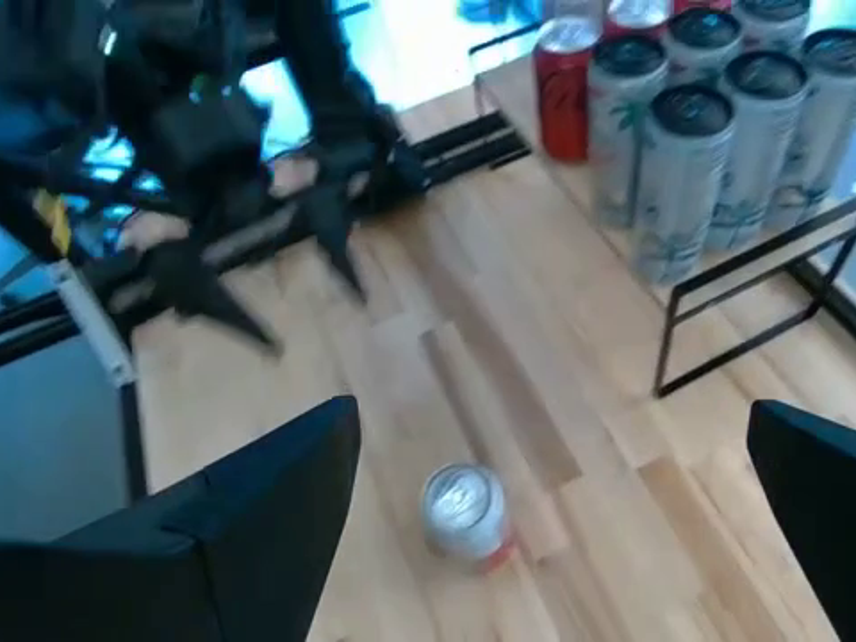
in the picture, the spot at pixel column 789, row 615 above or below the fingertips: below
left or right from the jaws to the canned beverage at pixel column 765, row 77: right
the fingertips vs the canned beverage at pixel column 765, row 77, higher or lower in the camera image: lower
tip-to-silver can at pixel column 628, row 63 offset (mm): right 70, up 84, forward 356
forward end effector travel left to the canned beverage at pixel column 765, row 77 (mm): 325
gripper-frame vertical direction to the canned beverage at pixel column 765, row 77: up
